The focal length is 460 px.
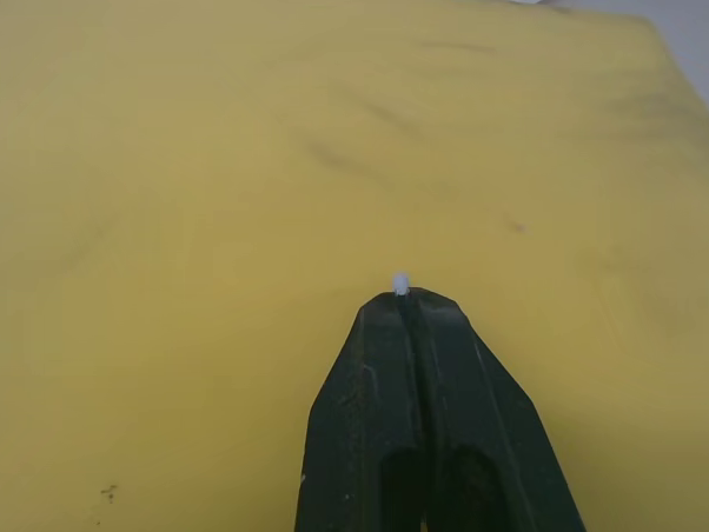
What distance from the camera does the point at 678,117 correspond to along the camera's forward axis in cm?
17.7

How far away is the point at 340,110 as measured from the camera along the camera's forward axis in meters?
0.17

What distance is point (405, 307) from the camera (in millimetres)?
85

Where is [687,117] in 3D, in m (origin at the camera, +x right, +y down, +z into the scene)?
(0.134, -0.060, 0.177)

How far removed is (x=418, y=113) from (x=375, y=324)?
0.11 m

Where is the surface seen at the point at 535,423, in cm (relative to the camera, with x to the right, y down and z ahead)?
(2.5, 2.2, 6.4)

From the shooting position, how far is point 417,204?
0.13 m

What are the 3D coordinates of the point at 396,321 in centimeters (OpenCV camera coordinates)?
(0.7, 1.0, 8.0)

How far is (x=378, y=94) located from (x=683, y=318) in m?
0.13

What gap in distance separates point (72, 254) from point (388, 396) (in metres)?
0.09

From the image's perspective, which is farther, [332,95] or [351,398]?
[332,95]

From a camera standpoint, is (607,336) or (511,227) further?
(511,227)

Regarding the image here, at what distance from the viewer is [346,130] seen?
0.521 ft

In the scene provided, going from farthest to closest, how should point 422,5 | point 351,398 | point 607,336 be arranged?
point 422,5, point 607,336, point 351,398

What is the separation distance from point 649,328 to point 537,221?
0.04 m

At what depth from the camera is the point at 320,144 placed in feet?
0.50

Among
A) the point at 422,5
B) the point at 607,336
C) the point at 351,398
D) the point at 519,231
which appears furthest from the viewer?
the point at 422,5

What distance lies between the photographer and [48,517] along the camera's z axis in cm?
7.6

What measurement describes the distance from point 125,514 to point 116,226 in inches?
2.88

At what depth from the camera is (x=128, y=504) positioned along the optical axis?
3.05 inches

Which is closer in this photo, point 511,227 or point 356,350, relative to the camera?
point 356,350

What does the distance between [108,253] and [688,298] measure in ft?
0.48

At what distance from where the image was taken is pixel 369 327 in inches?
3.08
